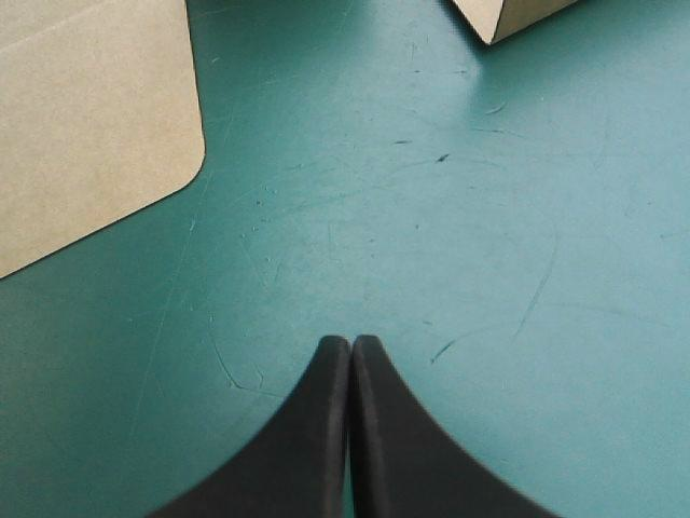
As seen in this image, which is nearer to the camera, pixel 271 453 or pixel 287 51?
pixel 271 453

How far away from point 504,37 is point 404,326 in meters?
0.133

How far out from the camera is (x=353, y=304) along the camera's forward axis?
0.206 meters

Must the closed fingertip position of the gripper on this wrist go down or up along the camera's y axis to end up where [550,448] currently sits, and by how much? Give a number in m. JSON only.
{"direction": "down", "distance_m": 0.044}

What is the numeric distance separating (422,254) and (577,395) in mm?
75

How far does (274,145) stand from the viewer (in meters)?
0.224

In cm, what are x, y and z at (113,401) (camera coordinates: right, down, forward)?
(-8.5, 6.2, 19.9)

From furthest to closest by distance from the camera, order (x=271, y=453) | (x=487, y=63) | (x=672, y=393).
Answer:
(x=487, y=63) > (x=672, y=393) > (x=271, y=453)

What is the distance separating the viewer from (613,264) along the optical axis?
20.7 centimetres

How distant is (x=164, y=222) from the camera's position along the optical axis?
8.53 inches

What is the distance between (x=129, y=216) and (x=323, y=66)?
10.4 cm

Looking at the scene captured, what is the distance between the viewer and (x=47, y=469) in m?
0.193

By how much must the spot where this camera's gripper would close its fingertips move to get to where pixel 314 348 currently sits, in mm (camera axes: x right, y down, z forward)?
(-13, 11, 80)

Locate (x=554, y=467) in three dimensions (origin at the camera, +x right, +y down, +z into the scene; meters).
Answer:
(0.074, 0.082, 0.188)

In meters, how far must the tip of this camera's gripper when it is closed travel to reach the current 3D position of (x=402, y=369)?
0.081

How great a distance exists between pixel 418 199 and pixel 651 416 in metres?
0.115

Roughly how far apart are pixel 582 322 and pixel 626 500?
0.061 metres

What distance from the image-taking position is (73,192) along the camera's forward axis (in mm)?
221

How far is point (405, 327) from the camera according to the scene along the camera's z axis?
0.666 ft

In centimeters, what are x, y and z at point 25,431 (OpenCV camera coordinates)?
(-11.7, 7.2, 19.7)

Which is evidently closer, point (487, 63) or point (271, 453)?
point (271, 453)

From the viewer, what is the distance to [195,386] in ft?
0.654

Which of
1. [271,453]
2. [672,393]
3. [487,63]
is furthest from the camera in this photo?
[487,63]

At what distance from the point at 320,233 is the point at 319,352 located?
0.108 m

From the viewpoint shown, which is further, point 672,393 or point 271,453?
point 672,393

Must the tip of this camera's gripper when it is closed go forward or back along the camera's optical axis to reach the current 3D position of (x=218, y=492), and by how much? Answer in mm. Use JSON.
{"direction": "back", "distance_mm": 59}

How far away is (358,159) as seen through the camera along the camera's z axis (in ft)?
0.727
